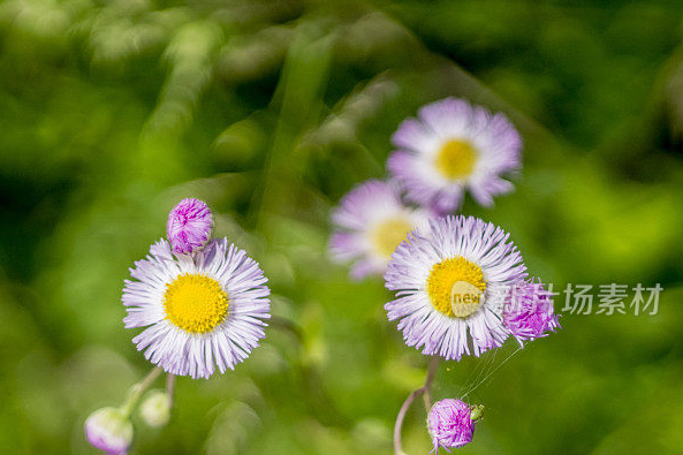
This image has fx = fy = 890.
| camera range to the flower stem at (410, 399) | 13 cm |
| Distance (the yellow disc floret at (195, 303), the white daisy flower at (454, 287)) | 4 cm |
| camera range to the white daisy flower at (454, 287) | 14 cm |
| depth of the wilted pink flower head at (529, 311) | 13 cm |
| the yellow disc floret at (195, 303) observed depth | 14 cm |
